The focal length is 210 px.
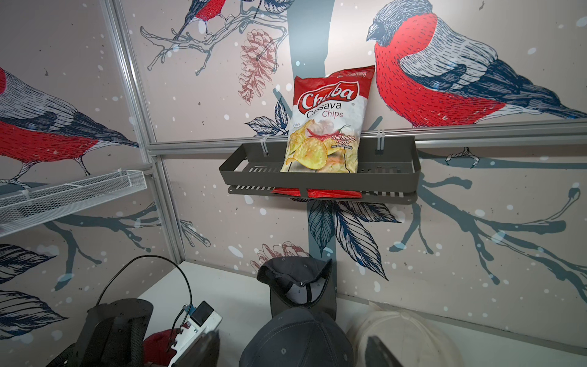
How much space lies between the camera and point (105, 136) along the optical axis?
61.9 cm

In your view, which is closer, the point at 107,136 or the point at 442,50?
the point at 442,50

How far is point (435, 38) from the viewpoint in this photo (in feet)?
1.32

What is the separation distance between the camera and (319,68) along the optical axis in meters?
0.49

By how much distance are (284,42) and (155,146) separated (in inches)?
20.81

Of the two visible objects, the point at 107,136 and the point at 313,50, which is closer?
the point at 313,50

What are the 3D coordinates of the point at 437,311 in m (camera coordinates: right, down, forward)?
(0.374, 0.318, 0.537)

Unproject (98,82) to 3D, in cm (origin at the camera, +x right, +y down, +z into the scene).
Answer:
(-57.0, -26.7, 59.8)

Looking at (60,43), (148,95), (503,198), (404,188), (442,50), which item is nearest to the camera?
(404,188)

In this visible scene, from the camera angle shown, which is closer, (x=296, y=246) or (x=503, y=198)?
(x=503, y=198)

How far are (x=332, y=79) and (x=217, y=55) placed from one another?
0.34 m

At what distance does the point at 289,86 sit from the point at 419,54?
29.2 centimetres

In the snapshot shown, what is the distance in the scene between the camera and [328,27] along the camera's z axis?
0.46 metres

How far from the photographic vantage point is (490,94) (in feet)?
1.30

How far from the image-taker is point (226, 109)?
61.1 centimetres

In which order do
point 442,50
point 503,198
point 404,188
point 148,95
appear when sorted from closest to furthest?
point 404,188 → point 442,50 → point 503,198 → point 148,95

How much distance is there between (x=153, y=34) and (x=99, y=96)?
233 millimetres

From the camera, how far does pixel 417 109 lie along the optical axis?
0.45 m

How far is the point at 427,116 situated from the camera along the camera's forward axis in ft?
1.47

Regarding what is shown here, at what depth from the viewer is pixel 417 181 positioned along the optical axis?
33.0 centimetres

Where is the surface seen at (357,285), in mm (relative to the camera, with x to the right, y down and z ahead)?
(188, 288, 610)

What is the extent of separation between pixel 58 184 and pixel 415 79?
89.8cm

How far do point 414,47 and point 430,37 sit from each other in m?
0.03
